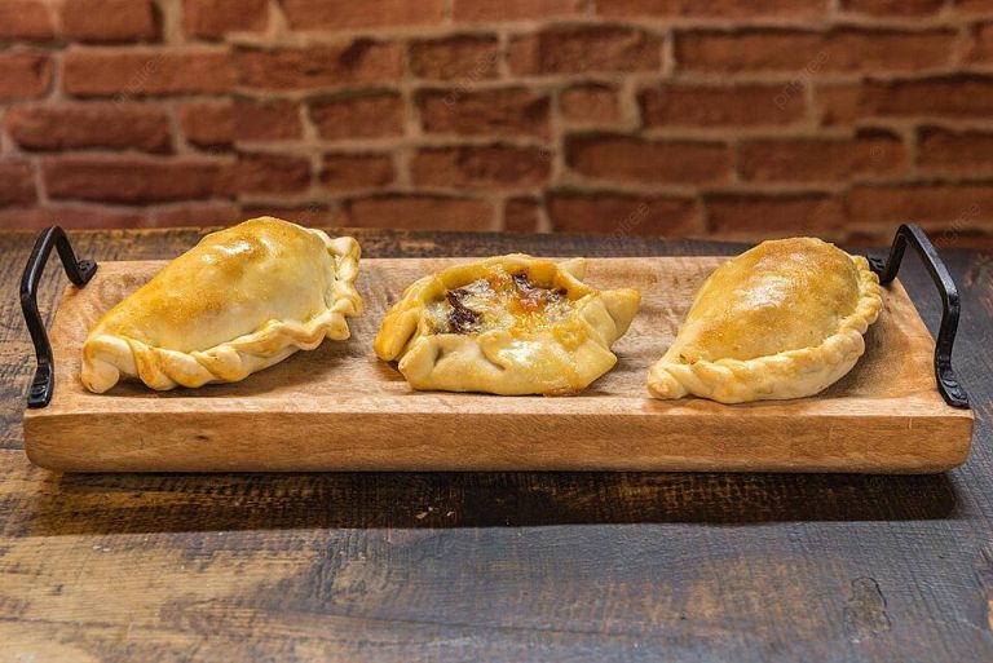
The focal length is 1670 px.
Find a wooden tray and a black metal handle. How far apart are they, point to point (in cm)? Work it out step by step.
Wooden tray: pixel (497, 432), depth ≈ 78.1 cm
Black metal handle: pixel (947, 304), depth ≈ 81.0 cm
Gap in the image plane ≈ 22.6 cm
Depth gap = 81.0 - 78.1 = 2.9 cm
Distance = √(gap in the image plane² + depth gap²) = √(22.6² + 2.9²) = 22.8 cm
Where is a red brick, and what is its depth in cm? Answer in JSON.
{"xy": [816, 49], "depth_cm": 119.8}
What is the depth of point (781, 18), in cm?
119.0
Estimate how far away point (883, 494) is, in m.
0.793
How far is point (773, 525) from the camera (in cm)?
77.5
